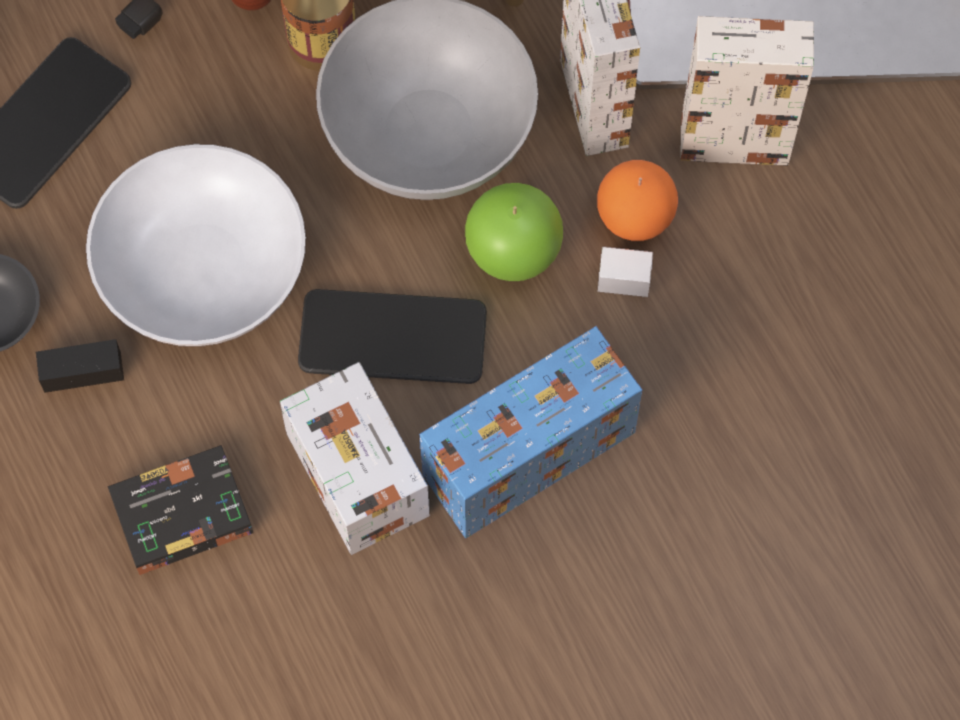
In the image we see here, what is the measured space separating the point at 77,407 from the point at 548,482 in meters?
0.389

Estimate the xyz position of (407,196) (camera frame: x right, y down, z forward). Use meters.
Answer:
(-0.059, -0.134, 2.042)

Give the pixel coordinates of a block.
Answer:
(625, 271)

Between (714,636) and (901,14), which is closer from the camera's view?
(714,636)

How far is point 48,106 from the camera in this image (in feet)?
6.973

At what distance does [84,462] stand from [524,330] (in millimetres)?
375

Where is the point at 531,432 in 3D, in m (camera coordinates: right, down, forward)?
(0.040, 0.056, 1.919)

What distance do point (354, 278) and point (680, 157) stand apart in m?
0.296

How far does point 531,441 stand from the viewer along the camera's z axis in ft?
6.288

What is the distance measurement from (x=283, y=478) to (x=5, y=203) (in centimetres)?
34.2

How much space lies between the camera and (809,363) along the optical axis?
2047 millimetres

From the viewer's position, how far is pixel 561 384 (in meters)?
1.934

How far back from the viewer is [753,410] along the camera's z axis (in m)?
2.033

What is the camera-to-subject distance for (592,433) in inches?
76.88

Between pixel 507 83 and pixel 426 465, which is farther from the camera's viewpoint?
pixel 507 83

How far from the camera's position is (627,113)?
205.8cm

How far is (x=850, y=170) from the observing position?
211.1 centimetres
